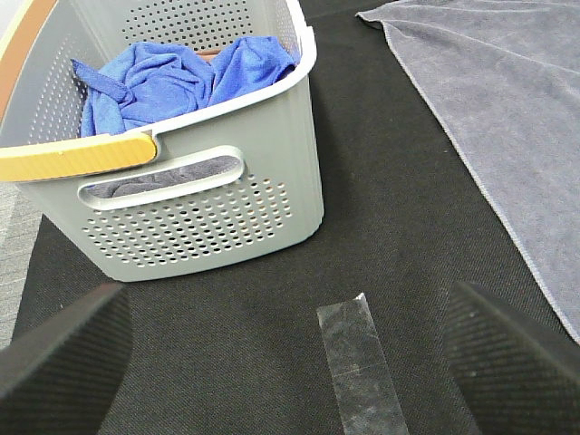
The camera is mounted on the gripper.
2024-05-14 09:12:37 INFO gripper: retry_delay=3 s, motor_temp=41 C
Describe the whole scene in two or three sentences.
A plastic laundry-style basket with perforated sides and a yellow-orange rim piece sits on a black fabric surface, with blue cloth inside it. A grey towel is spread out on the right, and a strip of shiny tape lies on the fabric near the bottom. Two dark, blurry gripper fingers show at the lower left and lower right.
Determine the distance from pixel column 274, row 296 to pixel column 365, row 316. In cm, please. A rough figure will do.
8 cm
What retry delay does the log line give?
3 s
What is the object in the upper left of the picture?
It is a plastic basket with holes in its sides.
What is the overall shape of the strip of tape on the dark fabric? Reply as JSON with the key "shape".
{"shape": "long narrow rectangle"}
